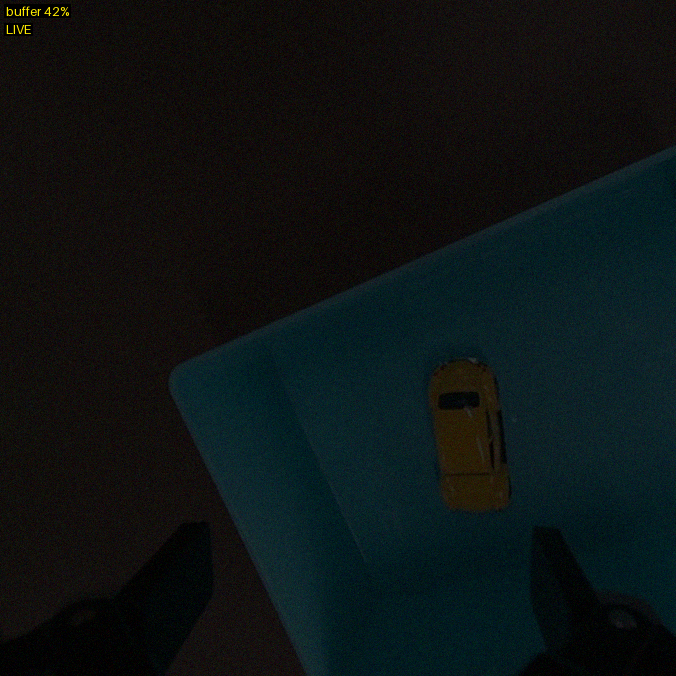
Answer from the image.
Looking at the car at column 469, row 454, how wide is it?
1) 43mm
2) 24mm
1) 43mm
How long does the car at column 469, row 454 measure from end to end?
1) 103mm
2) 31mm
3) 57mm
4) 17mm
1) 103mm
